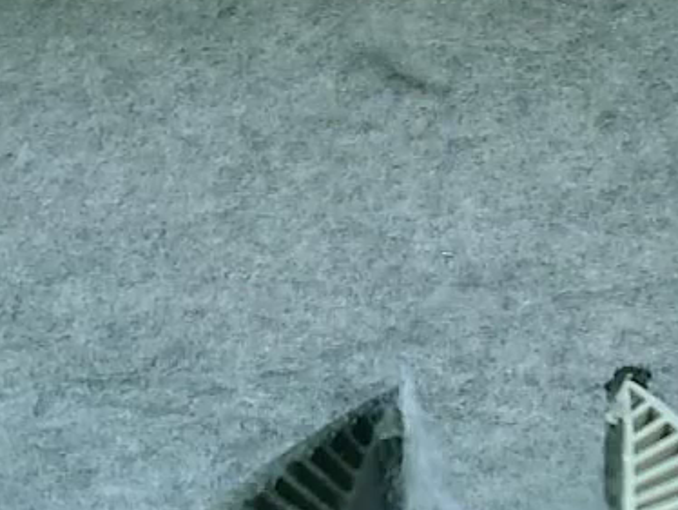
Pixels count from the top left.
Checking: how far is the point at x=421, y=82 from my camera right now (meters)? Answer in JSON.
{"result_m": 0.257}
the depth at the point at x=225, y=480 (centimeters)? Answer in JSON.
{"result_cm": 21.0}
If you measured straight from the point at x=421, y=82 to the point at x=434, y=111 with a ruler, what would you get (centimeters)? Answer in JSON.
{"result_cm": 1.2}
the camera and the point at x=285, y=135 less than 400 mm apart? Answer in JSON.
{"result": true}
